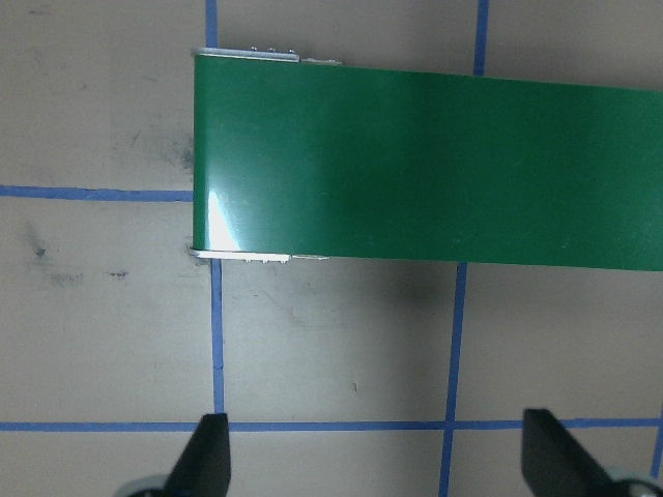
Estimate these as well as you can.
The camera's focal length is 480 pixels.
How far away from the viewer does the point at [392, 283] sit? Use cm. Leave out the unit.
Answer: 47.7
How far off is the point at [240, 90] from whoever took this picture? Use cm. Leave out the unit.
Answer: 36.8
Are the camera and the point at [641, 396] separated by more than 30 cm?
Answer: yes
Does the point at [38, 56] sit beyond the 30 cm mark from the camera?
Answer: yes
